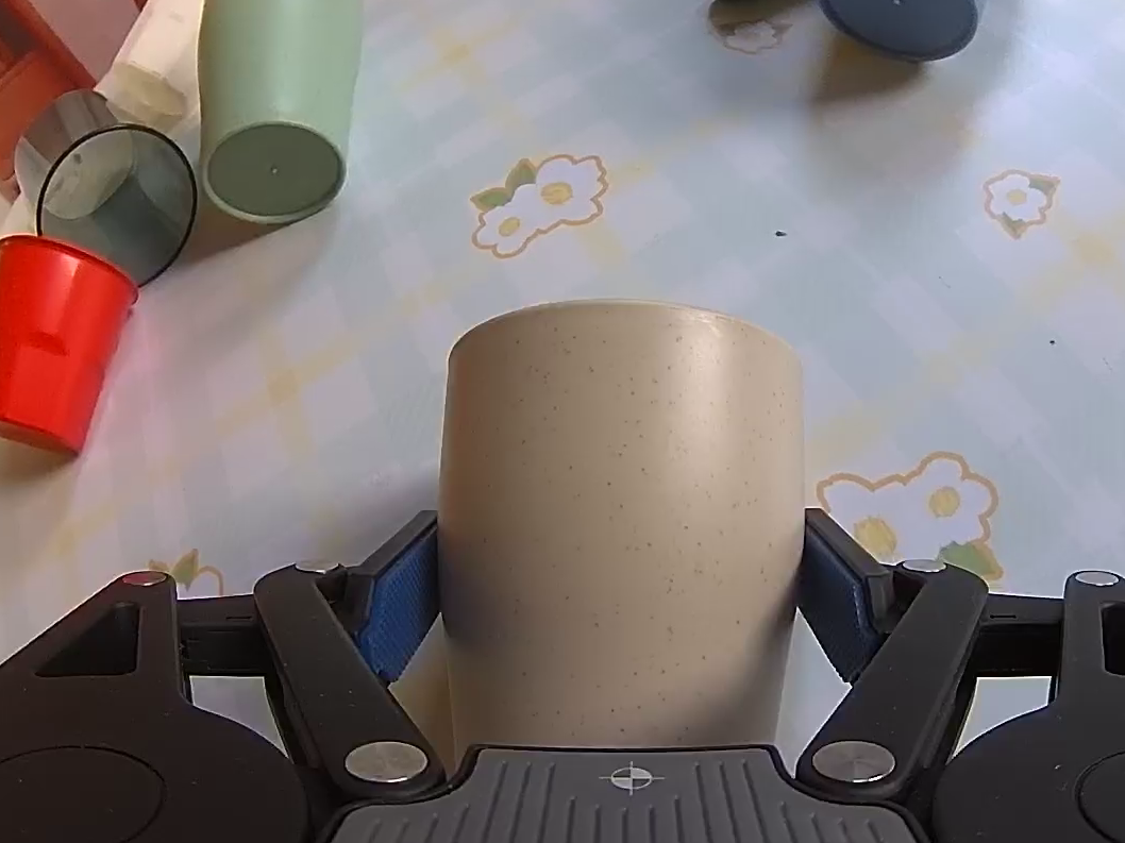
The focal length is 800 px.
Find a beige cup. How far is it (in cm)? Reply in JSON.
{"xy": [619, 452], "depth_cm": 10.6}
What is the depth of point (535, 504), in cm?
10.6
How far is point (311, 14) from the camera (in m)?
0.258
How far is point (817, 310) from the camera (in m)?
0.198
